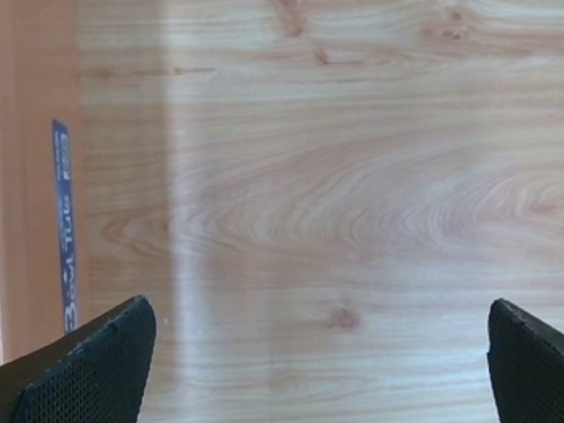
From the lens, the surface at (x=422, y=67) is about 0.338 meters away.
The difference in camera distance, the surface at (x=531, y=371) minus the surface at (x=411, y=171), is -0.222 meters.
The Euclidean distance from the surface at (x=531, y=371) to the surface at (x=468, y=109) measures 0.246 meters.
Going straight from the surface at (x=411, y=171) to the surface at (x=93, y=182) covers 0.168 meters.
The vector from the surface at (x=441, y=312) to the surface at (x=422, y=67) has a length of 0.134 meters.
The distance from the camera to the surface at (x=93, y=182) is 0.330 meters.
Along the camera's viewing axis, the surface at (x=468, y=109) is 0.339 meters out.
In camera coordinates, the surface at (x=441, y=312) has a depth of 0.337 meters.
